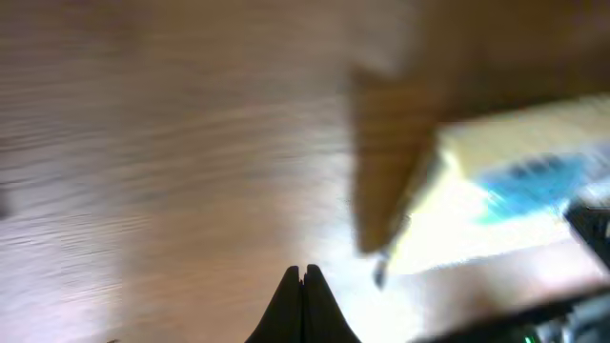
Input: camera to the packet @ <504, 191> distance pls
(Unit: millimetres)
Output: 148 millimetres
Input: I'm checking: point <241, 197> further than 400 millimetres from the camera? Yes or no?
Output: no
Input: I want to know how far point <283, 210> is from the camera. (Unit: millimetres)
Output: 166 millimetres
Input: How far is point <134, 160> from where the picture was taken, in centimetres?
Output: 12.7 centimetres
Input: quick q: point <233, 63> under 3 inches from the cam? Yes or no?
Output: no
